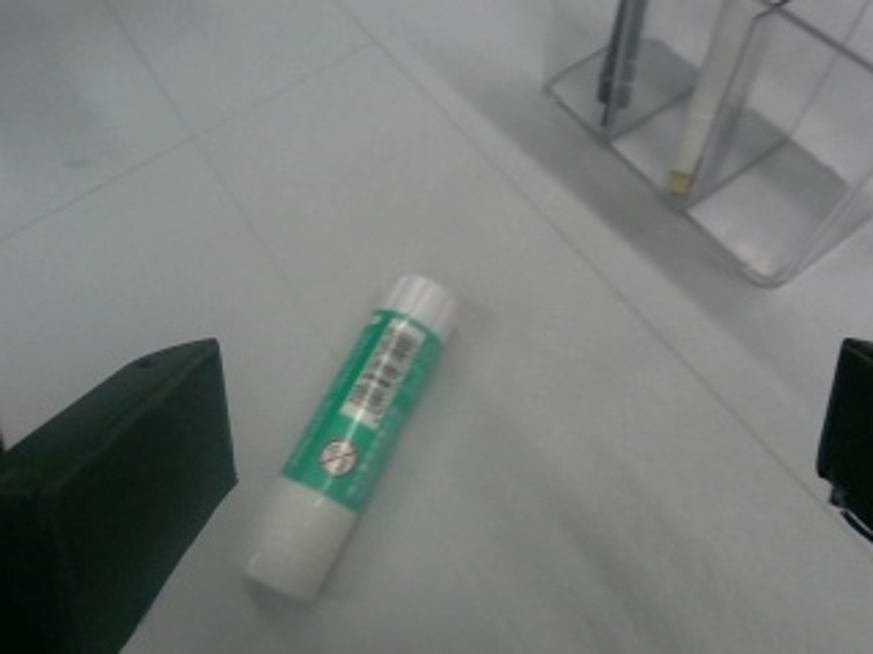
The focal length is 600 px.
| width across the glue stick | 23 mm |
